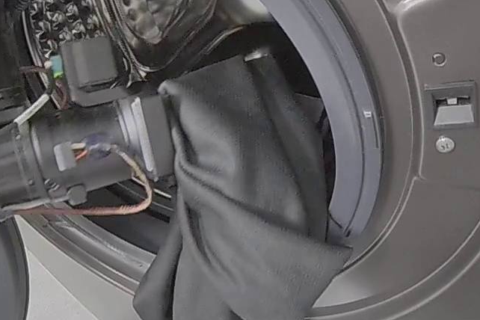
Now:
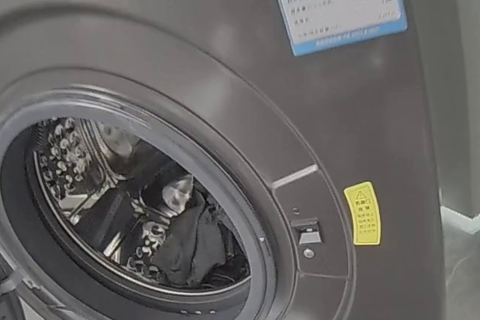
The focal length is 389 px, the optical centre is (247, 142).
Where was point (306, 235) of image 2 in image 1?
[447, 111]
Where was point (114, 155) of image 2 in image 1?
[140, 40]
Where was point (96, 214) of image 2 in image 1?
hidden
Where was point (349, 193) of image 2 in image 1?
out of view
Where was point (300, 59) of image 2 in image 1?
out of view
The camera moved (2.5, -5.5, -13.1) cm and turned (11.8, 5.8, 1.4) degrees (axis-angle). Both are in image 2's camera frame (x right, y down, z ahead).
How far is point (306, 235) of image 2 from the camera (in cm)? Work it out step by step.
Match in image 1: (447, 111)
Lens distortion: too large to triangulate
Estimated depth ≈ 29.4 cm
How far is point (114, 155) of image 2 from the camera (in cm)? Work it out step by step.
Match in image 1: (140, 40)
Lens distortion: too large to triangulate
Estimated depth ≈ 69.8 cm
